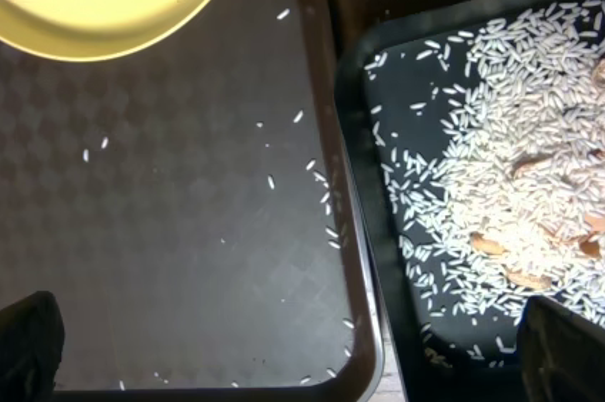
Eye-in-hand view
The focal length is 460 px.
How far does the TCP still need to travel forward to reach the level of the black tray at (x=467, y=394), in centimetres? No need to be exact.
9 centimetres
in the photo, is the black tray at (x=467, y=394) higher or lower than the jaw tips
Lower
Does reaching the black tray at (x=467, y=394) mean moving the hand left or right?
Right
